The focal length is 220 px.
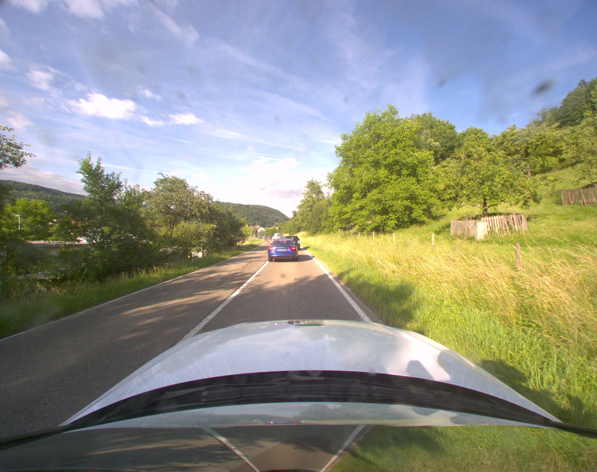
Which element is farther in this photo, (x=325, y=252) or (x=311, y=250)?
(x=311, y=250)

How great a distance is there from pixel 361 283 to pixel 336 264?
4.25 m

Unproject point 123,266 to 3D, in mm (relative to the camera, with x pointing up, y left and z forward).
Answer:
(-1279, 7293, 9090)

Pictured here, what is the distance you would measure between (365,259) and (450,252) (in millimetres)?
3441

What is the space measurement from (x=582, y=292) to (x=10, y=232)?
16.4 metres

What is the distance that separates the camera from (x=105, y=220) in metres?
8.54

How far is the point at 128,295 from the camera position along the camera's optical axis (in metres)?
6.15

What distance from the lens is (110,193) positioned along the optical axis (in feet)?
31.2

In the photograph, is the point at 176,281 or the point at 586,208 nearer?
the point at 176,281

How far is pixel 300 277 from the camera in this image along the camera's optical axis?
841 cm

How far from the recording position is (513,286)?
13.2 feet

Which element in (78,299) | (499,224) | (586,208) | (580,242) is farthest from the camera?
(586,208)

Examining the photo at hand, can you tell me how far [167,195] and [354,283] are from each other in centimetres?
1717

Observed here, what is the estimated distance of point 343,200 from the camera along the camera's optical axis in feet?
70.4

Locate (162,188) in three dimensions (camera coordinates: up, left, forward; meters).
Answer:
(4.04, 12.47, 19.91)

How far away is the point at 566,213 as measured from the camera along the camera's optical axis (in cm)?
1238

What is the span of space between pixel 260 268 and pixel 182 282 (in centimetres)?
363

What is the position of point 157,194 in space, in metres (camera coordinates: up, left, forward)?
(3.15, 11.52, 17.75)

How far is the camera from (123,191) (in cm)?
969

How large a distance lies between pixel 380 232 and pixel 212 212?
1625cm

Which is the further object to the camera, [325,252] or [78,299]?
[325,252]

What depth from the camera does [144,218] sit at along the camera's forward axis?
9.88 meters

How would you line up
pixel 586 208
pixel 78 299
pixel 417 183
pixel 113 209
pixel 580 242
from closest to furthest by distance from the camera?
pixel 78 299
pixel 580 242
pixel 113 209
pixel 586 208
pixel 417 183
